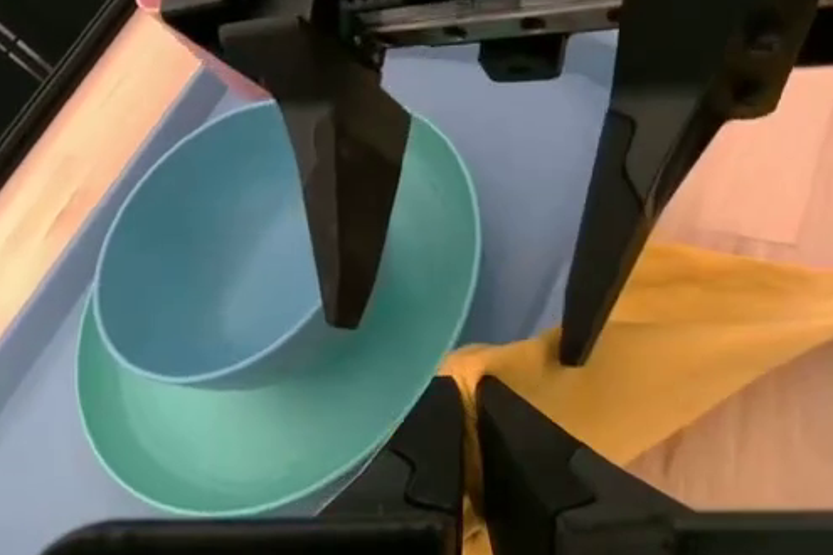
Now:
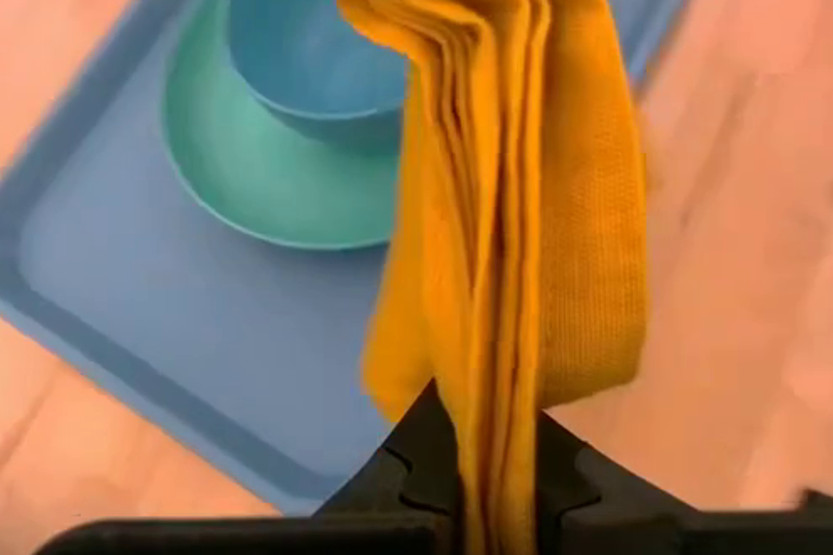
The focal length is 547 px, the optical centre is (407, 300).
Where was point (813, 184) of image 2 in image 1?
[825, 458]
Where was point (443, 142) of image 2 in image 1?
moved
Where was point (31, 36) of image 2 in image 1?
[6, 276]
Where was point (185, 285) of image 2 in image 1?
out of view
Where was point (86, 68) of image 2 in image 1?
[29, 315]
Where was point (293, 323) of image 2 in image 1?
out of view
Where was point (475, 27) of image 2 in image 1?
moved
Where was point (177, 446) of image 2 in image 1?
out of view
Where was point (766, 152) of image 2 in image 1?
[750, 408]
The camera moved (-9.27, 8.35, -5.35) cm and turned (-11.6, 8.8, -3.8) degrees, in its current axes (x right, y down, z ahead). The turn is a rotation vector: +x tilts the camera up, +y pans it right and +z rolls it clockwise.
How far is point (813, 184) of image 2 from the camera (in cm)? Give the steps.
Same point in image 1: (825, 458)
Lens distortion: small
Without the rotation = (825, 458) rotated by (11.6, -8.8, 3.8) degrees = (686, 355)
Shift in y = 355 - 184 = 171 px
Pixels from centre = 355 - 300 = 55 px
Depth = (focal length · move down - pixels from centre · move ahead) / shift = (547 · 8.35 - 55 · (-5.35)) / 171 = (4567.45 - (-294.25)) / 171 = 4861.7 / 171 = 28.4 cm
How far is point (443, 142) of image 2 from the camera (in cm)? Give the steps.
Same point in image 1: it moved, so can't triangulate
Depth by eye ≈ 8.1 cm
